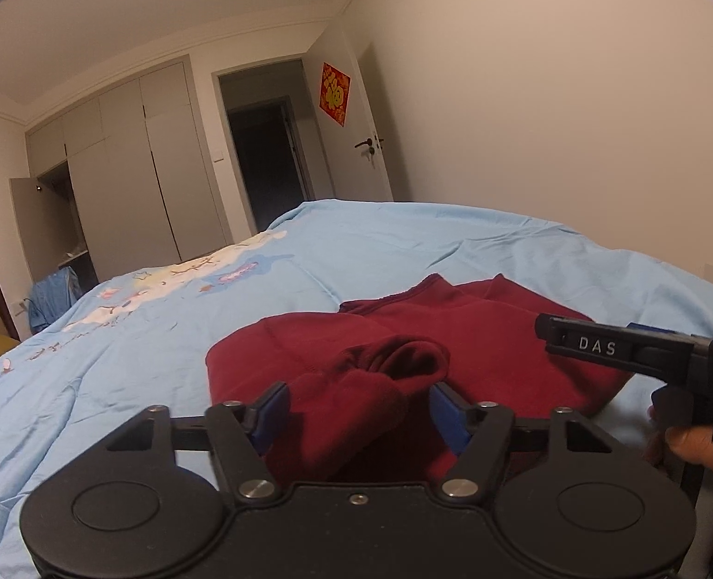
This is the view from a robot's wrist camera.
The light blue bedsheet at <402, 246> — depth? 25.7 inches
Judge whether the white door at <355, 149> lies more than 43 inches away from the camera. yes
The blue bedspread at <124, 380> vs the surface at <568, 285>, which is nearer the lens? the surface at <568, 285>
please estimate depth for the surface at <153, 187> 97.6 inches
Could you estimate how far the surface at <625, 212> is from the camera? 44.8 inches
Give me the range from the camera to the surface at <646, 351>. 5.1 inches
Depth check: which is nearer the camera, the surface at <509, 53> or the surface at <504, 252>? the surface at <504, 252>
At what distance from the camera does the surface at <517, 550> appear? 1.7 inches
